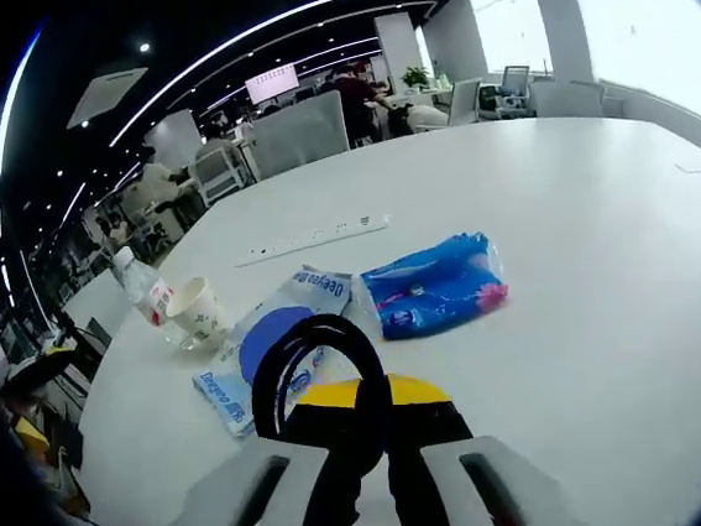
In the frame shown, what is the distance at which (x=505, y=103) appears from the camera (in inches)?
74.71

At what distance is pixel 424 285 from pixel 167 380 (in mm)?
399

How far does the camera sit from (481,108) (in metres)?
2.125

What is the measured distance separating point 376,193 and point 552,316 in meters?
0.424

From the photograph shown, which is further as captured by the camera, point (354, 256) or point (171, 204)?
point (171, 204)

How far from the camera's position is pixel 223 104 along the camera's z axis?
4.609 meters

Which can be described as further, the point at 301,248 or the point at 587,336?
the point at 301,248

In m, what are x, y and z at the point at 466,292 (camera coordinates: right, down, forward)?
(0.113, 0.029, 0.237)

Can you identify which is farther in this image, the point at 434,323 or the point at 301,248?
the point at 301,248

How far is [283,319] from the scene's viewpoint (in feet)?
1.008

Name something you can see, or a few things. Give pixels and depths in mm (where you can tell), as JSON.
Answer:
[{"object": "black cable coil", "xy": [317, 368]}, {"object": "power strip", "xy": [317, 239], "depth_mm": 467}, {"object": "blue pouch", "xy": [435, 285], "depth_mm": 254}]

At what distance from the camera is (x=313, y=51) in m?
4.457

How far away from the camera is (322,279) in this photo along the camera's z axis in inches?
12.85

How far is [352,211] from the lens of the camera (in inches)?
20.20

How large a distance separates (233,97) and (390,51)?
351.6 centimetres

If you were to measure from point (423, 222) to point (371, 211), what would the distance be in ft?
0.393

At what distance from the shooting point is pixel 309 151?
107.9cm

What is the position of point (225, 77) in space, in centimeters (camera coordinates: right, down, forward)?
(-287.1, -409.1, 425.7)
